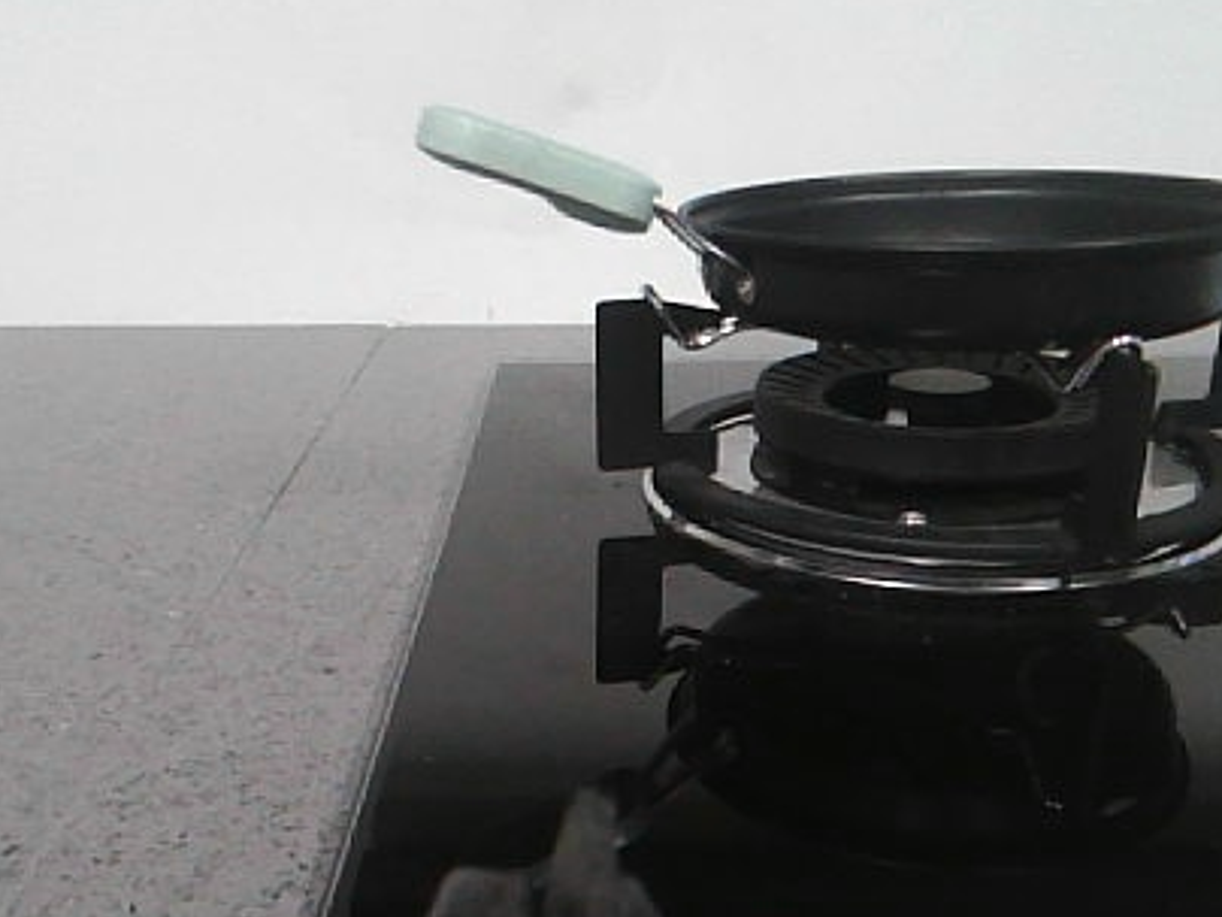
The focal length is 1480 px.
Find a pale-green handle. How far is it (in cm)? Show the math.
Position in the image: (606, 192)
Edge pixels: (420, 127), (651, 207)
Size in the image = √((651 − 420)² + (207 − 127)²) = 244 px
Real size ≈ 6.1 cm
Depth = focal length × real size ÷ size in the image = 1480 × 6.1 ÷ 244 = 37.0 cm
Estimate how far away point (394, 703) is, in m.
0.34
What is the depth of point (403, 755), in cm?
31.3
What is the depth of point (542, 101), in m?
0.67
